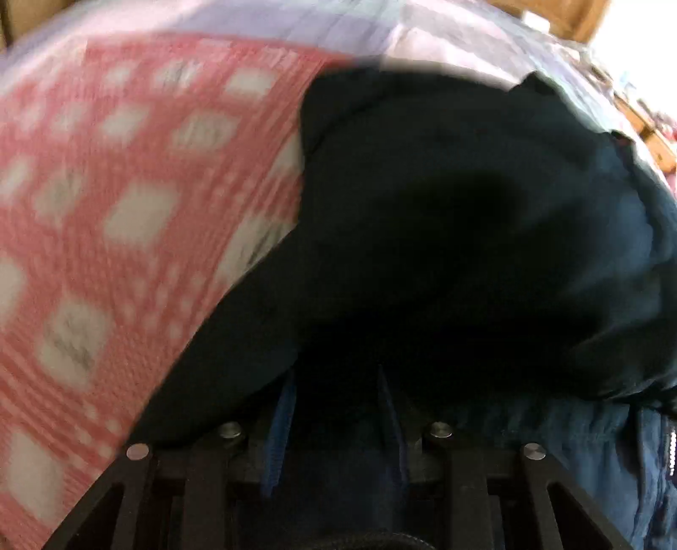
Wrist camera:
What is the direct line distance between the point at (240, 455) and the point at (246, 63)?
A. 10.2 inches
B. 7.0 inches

A.

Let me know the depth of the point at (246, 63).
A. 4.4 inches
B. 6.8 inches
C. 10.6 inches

B.

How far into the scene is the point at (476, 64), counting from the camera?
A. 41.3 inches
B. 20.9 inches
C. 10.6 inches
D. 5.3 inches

C.

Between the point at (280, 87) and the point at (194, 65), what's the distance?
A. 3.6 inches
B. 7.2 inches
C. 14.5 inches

A.

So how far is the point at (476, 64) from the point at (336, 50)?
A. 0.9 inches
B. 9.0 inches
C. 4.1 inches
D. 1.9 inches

B.

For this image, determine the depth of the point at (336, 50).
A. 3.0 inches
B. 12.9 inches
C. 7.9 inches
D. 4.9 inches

C.

